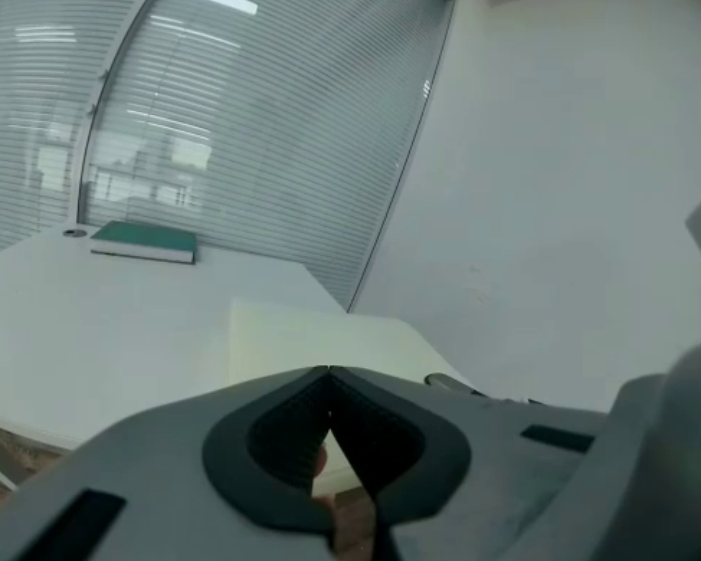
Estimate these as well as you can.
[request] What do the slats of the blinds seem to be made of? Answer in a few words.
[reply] Thin metal or plastic
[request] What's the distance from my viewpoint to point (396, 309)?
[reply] 107.4 centimeters
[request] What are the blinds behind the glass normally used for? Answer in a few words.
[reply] Blocking light and giving privacy
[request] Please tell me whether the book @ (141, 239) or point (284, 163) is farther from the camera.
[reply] point (284, 163)
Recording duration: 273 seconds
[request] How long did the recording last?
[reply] The recording lasted 273 seconds.
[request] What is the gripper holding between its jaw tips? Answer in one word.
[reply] Nothing
